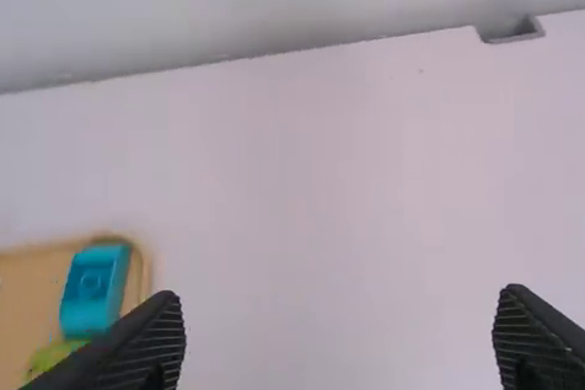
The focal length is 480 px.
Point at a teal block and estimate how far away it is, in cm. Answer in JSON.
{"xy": [95, 289], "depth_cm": 31.3}
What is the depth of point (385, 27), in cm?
50.2
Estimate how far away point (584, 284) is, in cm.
33.1
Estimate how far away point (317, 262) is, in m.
0.35
